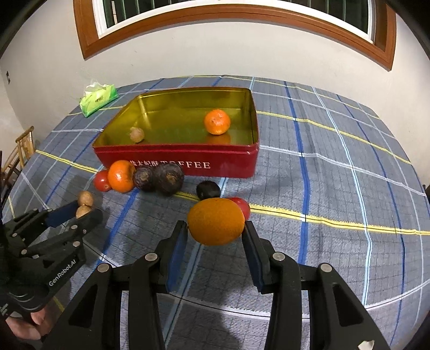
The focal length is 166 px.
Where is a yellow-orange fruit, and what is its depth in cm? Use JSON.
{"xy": [215, 222], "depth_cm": 10.3}
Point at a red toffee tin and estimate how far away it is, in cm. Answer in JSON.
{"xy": [176, 159], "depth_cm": 19.0}
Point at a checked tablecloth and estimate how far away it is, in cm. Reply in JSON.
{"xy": [336, 188], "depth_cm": 18.4}
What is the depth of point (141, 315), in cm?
4.0
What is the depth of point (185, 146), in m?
0.17
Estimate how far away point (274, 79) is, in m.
0.45
